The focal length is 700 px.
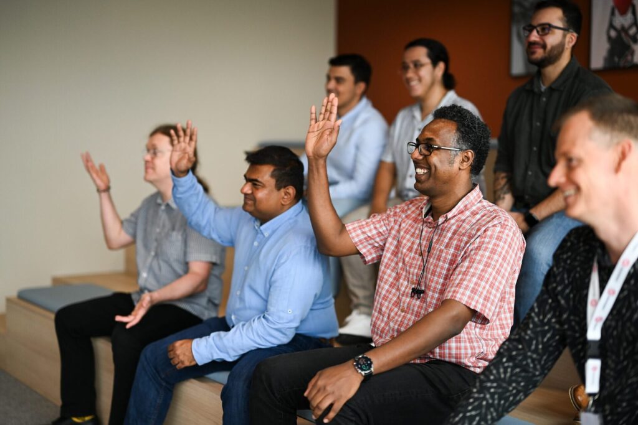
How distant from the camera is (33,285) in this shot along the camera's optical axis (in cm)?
445

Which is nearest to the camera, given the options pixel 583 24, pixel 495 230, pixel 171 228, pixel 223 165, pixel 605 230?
pixel 605 230

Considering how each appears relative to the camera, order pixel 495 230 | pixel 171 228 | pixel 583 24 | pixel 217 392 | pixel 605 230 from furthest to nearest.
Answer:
1. pixel 583 24
2. pixel 171 228
3. pixel 217 392
4. pixel 495 230
5. pixel 605 230

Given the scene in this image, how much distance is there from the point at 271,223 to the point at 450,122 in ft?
2.45

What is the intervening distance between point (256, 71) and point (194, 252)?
2.79 m

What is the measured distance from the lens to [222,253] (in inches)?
115

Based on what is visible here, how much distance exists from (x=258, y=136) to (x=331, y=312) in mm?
3070

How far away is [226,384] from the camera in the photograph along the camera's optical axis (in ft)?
7.09

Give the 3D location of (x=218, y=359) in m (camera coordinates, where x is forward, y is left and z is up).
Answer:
(2.33, 0.33, -0.49)

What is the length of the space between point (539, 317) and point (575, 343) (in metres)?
0.08

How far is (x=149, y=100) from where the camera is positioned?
481cm

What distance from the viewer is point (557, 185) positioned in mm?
1303

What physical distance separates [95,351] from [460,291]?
1.85 meters

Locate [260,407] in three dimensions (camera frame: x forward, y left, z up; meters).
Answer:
(1.94, 0.16, -0.54)

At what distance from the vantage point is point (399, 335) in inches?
69.5

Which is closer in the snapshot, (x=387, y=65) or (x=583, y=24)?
(x=583, y=24)

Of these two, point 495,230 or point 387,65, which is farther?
point 387,65

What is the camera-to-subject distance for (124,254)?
15.6 ft

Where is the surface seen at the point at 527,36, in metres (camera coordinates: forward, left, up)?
(2.70, -0.80, 0.68)

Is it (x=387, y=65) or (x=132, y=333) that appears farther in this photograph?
(x=387, y=65)

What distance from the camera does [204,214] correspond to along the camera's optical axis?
8.78 feet

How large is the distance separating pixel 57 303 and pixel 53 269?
4.12 feet

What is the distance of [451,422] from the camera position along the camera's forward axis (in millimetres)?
1364
